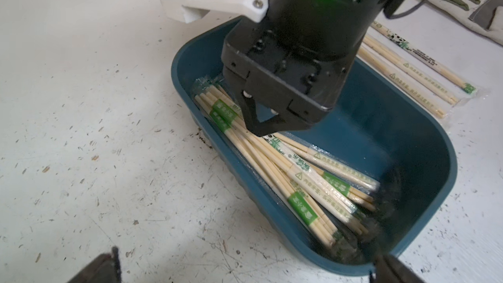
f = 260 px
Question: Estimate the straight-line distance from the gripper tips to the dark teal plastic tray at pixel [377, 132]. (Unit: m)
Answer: About 0.225m.

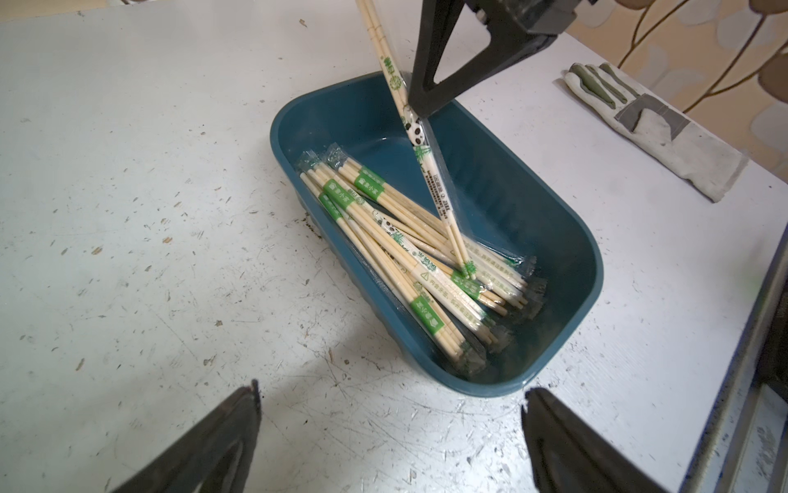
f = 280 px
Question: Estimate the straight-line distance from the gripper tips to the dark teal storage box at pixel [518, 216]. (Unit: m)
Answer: About 0.206m.

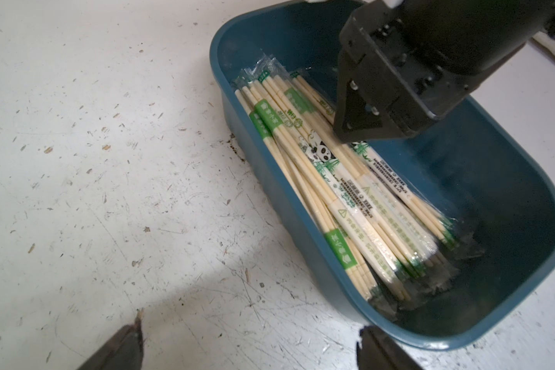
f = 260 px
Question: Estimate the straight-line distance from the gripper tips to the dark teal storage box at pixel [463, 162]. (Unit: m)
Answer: About 0.221m.

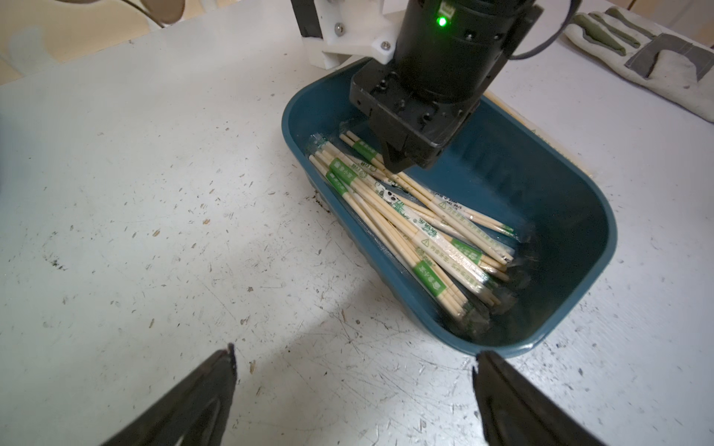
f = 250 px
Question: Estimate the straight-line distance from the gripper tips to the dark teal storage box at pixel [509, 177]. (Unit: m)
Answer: About 0.220m.

